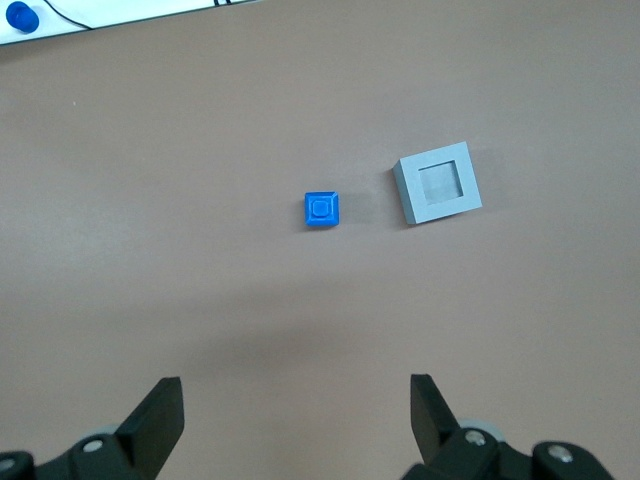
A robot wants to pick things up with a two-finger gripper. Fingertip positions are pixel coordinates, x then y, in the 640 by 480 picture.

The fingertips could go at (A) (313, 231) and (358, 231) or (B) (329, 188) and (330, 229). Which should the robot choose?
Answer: B

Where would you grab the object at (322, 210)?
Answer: [[299, 209], [344, 209]]

